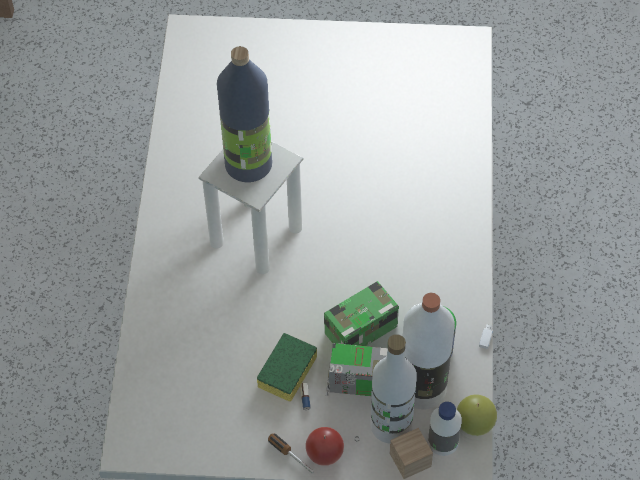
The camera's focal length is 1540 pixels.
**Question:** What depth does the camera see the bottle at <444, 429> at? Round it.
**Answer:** That's 9 ft.

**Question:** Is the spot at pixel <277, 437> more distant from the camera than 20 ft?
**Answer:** No

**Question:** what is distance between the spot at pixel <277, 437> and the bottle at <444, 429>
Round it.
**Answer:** Around 1 ft, point to point.

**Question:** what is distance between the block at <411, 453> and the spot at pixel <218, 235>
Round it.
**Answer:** Just about 2 ft.

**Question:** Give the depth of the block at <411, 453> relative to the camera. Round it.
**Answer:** Around 9 ft.

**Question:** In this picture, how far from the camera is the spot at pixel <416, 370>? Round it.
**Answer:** It's about 9 ft away.

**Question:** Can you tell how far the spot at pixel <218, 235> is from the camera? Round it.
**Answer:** Its depth is about 10 ft.

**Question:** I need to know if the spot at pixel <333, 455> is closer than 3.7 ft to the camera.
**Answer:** No

